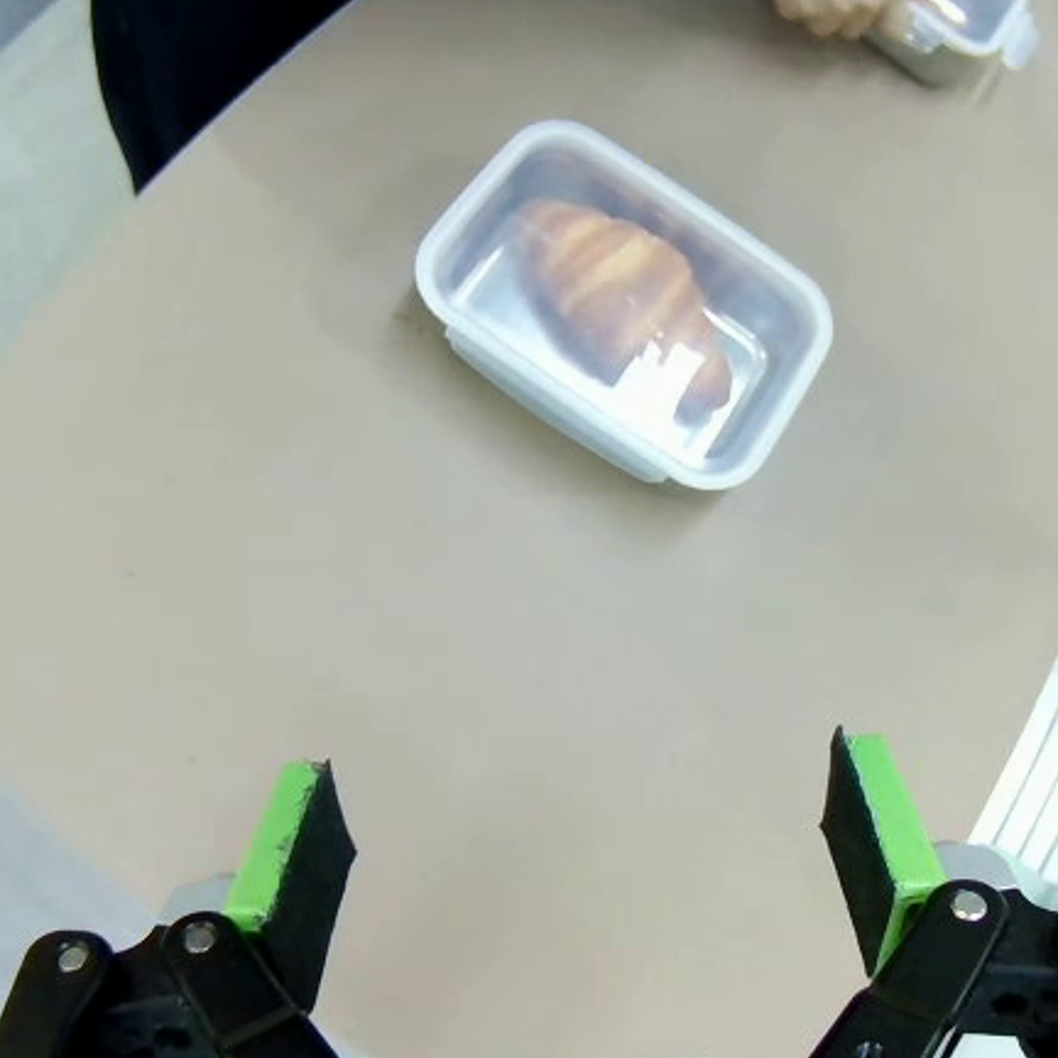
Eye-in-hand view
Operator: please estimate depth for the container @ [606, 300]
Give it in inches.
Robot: 17.2 in
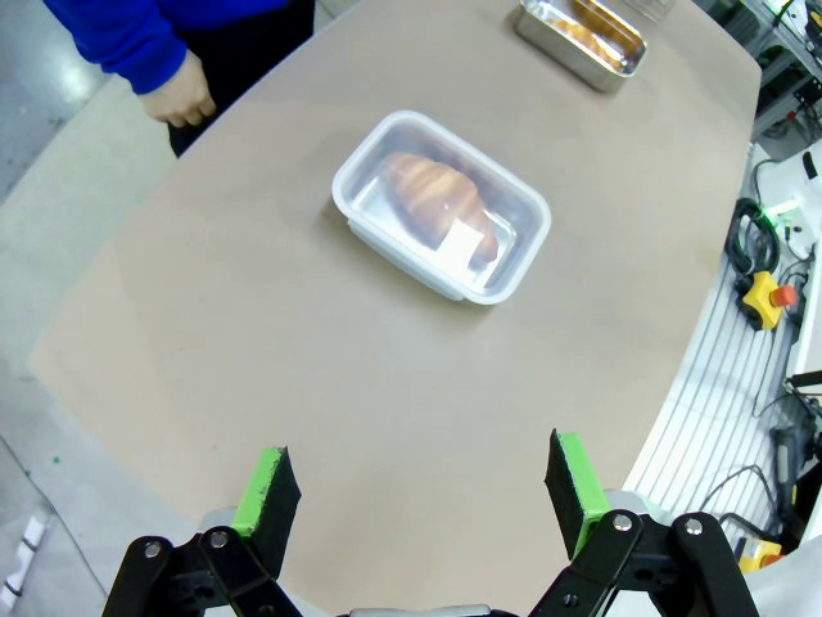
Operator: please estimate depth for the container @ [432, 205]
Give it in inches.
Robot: 17.2 in
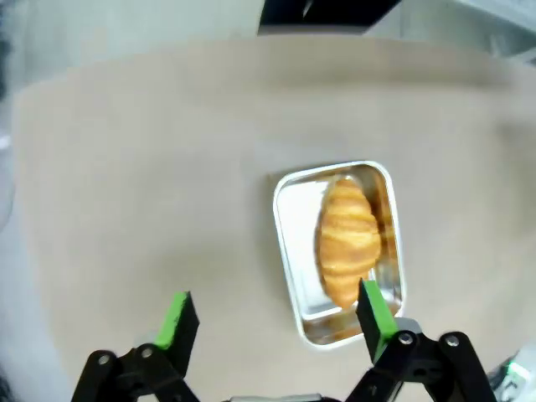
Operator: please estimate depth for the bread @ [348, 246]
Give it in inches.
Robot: 12.3 in
